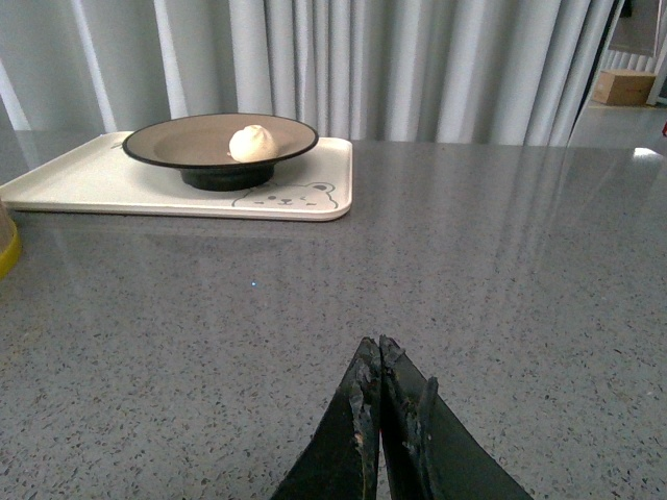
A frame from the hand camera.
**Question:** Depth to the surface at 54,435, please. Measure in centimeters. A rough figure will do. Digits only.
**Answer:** 20

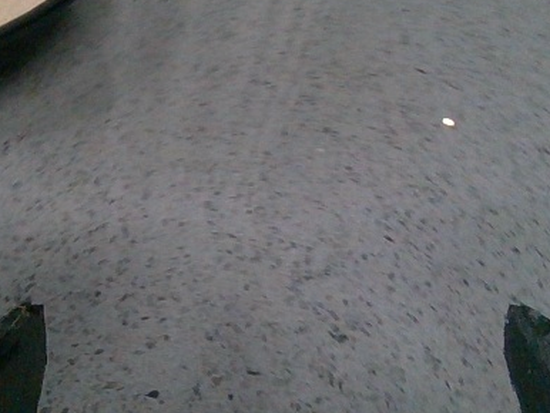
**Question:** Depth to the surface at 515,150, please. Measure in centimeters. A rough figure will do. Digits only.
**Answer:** 27

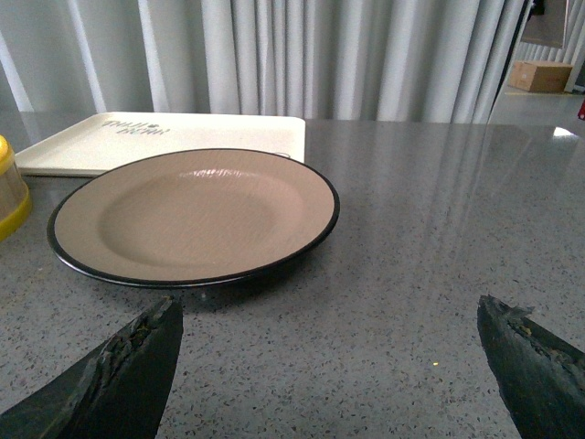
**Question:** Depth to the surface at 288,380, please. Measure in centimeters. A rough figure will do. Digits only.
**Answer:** 21

